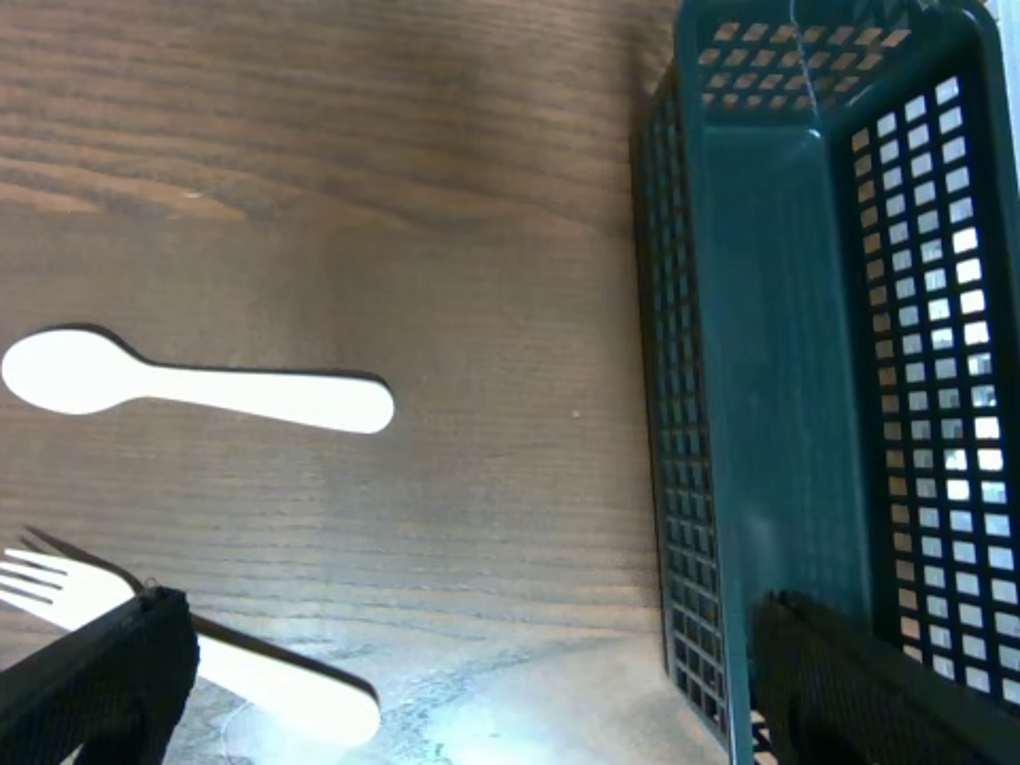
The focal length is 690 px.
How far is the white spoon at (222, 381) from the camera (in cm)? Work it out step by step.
Physical span ≈ 16.0 cm
Opposite edges: (2, 367), (390, 392)
Span in pixels = √((390 - 2)² + (392 - 367)²) = 389 px
Depth = focal length · physical span / span in pixels = 690 · 16.0 / 389 = 28.4 cm
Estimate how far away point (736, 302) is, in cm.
32.3
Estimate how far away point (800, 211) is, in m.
0.33
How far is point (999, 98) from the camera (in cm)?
25.2
